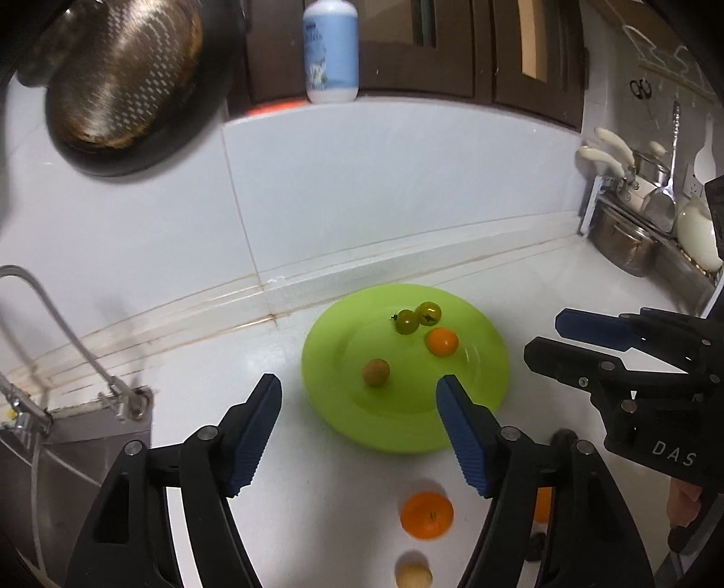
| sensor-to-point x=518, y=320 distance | 32.6 centimeters |
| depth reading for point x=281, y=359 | 30.2 centimeters |
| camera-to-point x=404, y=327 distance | 30.5 centimeters |
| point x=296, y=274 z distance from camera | 34.5 centimeters |
